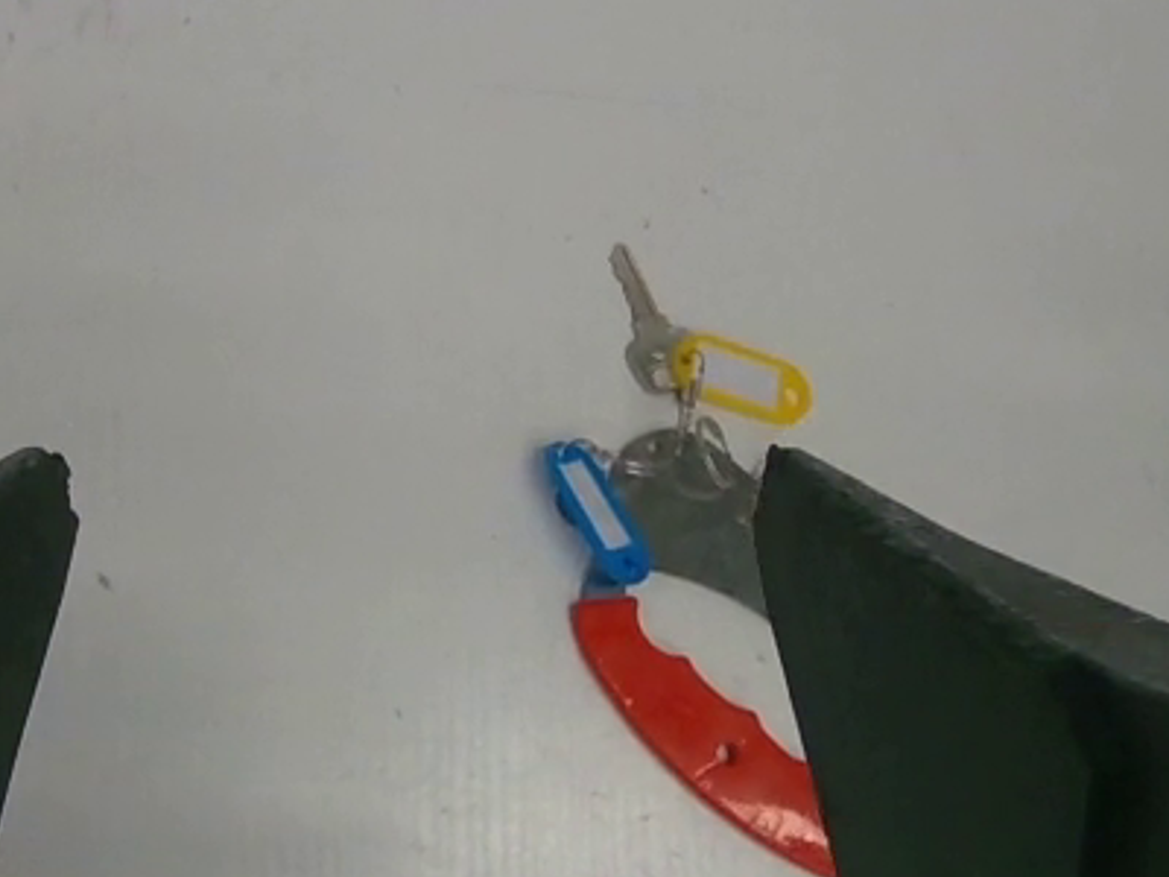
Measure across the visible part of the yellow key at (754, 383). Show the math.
True span ~ 4.9 cm
Edge pixels: (672, 356), (810, 402)
Span in the image = sqrt((810 - 672)**2 + (402 - 356)**2) = 145 px
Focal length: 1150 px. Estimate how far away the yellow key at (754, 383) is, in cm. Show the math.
Distance from the camera = focal length * true span / span in the image = 1150 * 4.9 / 145 = 38.9 cm
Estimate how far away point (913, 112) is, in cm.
42.9
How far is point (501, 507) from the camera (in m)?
0.35
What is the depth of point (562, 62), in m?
0.41
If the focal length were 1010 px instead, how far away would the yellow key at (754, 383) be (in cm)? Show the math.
Distance from the camera = focal length * true span / span in the image = 1010 * 4.9 / 145 = 34.1 cm
